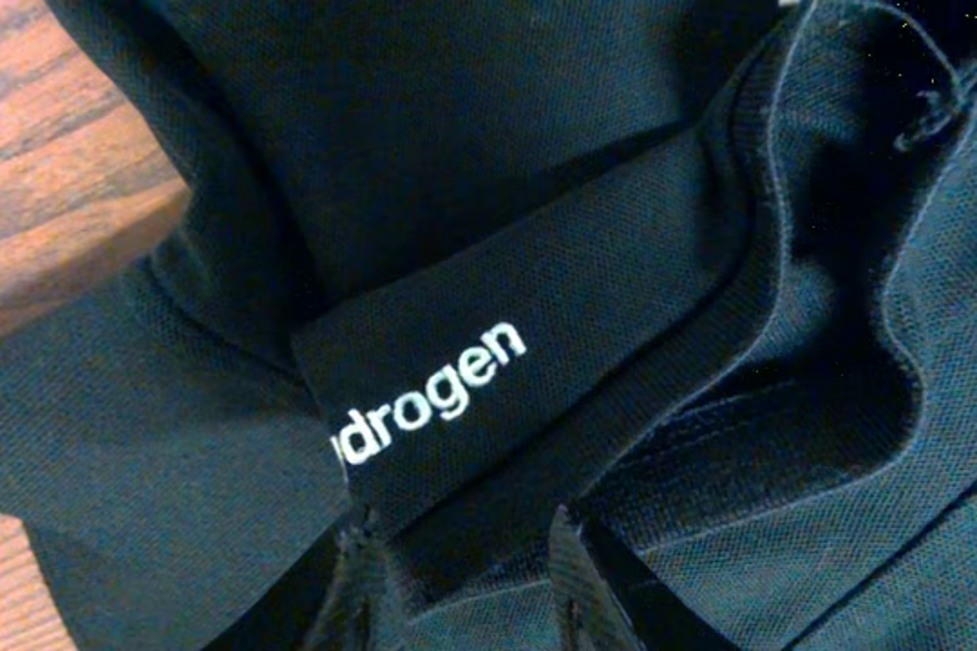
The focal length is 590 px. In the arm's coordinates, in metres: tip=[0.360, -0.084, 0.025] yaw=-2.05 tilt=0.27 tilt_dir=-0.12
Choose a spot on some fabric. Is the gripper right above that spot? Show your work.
Fabric: pixel (597, 261)
Spot straight below the gripper: (464, 523)
Error right in the picture ≈ 0.021 m
Error up in the picture ≈ 0.044 m
Picture right, in the arm's axes = (cos(yaw), sin(yaw)) = (cos(-2.05), sin(-2.05)) = (-0.461, -0.887)
Picture up, in the arm's axes = (-sin(yaw), cos(yaw)) = (0.887, -0.461)
Move = error right × picture right + error up × picture up = 0.021 × (-0.461, -0.887) + 0.044 × (0.887, -0.461) = (0.029, -0.039) m
Goal = tip + move = (0.360, -0.084) + (0.029, -0.039) = (0.389, -0.123) m
Distance to move = √(0.029² + (-0.039)²) = 0.049 m
Lined up (within 0.02 m)? 0.049 ≥ 0.02, so no
